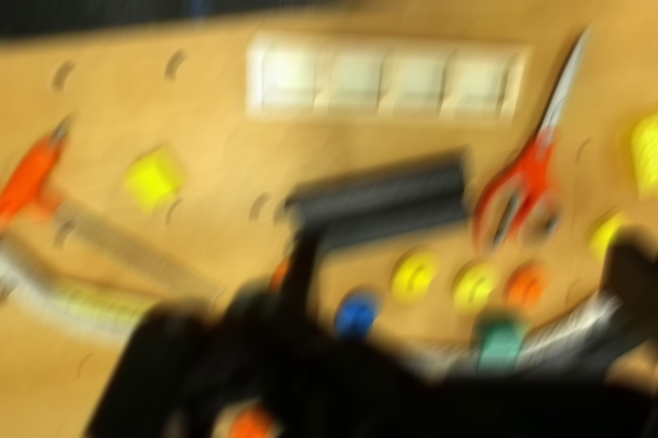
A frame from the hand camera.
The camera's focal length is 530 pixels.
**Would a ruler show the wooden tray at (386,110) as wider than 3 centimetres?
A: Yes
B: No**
A

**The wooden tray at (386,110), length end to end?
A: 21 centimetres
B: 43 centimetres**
A

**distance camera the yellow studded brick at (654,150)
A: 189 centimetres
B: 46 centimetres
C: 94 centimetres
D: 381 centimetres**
B

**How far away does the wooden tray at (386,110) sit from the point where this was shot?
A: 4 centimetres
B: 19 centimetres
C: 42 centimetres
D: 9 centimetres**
C

